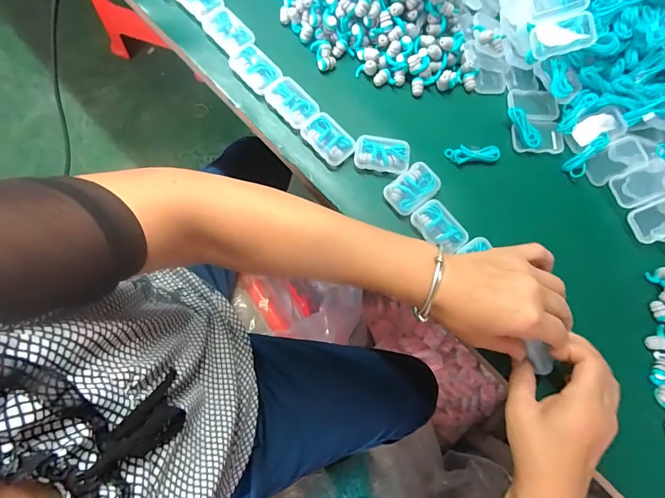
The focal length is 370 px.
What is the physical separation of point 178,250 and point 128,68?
4.088 ft

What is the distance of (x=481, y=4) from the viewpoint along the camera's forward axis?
408 mm

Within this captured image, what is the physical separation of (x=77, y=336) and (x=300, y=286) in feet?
2.349

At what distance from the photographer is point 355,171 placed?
1.273 feet

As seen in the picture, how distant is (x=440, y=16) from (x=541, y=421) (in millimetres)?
404

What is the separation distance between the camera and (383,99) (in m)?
0.416

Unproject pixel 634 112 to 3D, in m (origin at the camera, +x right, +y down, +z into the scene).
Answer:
(0.324, -0.147, 0.392)

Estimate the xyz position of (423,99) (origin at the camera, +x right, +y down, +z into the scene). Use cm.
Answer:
(10.3, -17.0, 41.1)

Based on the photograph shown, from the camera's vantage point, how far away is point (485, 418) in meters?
0.972

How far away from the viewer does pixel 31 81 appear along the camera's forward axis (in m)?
1.130

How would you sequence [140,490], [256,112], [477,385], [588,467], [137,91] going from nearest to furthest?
1. [140,490]
2. [588,467]
3. [256,112]
4. [477,385]
5. [137,91]

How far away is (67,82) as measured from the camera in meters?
1.108

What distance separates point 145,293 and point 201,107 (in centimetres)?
100.1

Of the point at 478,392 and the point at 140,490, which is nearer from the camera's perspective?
the point at 140,490

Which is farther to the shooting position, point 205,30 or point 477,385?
point 477,385

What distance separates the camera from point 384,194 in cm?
37.5

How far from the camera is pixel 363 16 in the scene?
0.380 meters

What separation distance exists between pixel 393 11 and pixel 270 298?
43.9 centimetres

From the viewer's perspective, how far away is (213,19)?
0.392m

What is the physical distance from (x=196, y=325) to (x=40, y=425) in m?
0.194

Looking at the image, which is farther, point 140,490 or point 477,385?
point 477,385

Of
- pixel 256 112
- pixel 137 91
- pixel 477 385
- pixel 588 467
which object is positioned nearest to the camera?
pixel 588 467

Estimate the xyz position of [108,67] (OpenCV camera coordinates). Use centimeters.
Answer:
(-73.7, -60.1, 117.7)
